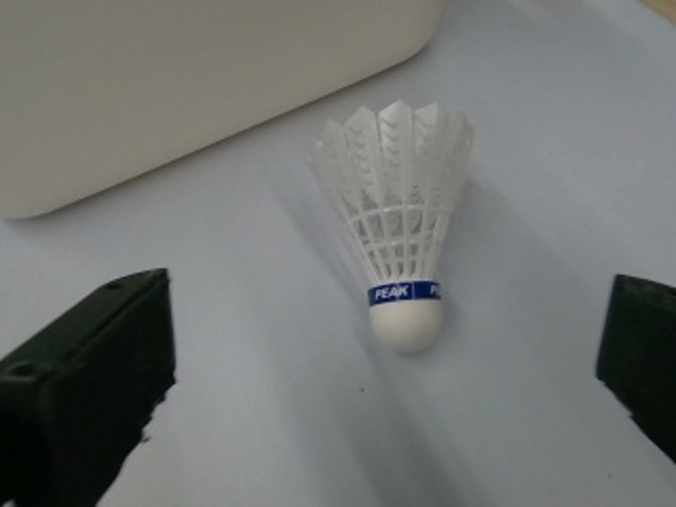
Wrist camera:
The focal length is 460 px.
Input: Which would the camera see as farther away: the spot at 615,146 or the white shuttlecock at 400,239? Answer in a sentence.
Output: The spot at 615,146 is more distant.
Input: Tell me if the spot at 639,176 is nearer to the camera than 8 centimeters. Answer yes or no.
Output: No.
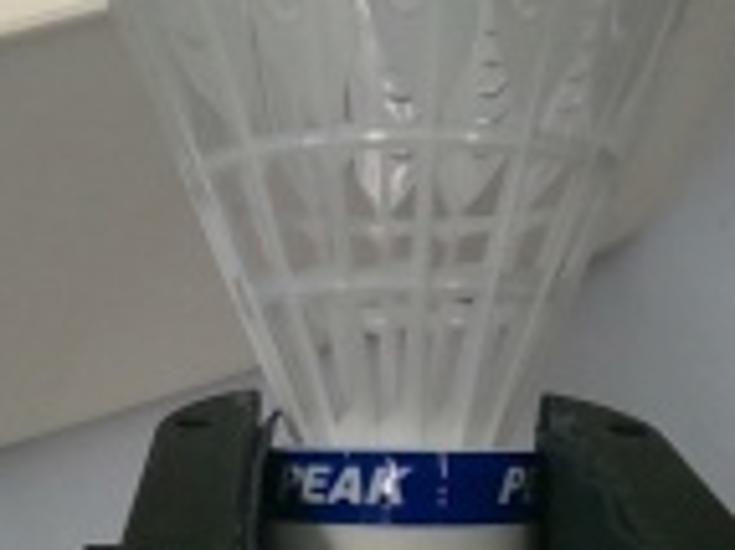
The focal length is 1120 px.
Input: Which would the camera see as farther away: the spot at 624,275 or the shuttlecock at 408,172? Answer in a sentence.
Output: The spot at 624,275 is more distant.
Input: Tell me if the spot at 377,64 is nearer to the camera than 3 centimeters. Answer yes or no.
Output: No.
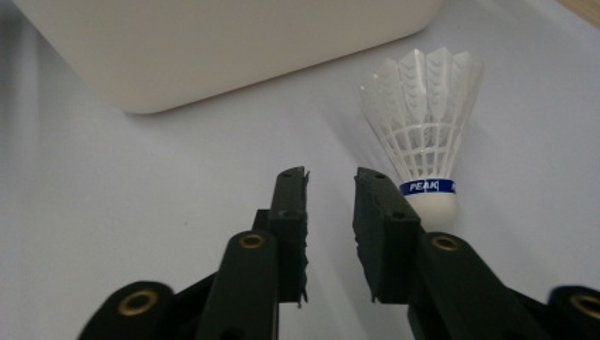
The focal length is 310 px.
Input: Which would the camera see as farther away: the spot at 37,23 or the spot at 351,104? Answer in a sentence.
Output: The spot at 351,104 is more distant.
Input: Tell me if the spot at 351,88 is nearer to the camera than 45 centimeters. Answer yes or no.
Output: Yes.
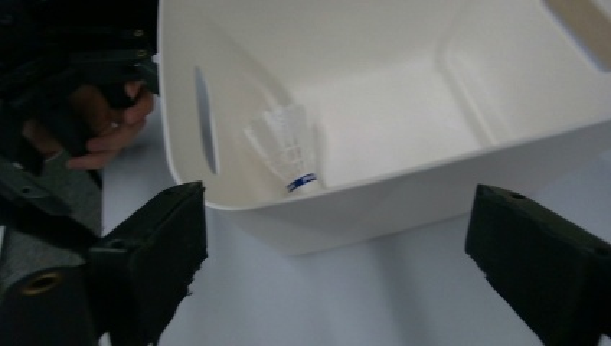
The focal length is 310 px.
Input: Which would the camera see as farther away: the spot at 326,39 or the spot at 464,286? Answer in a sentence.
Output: The spot at 326,39 is more distant.
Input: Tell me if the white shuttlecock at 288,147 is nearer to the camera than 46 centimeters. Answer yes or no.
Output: Yes.
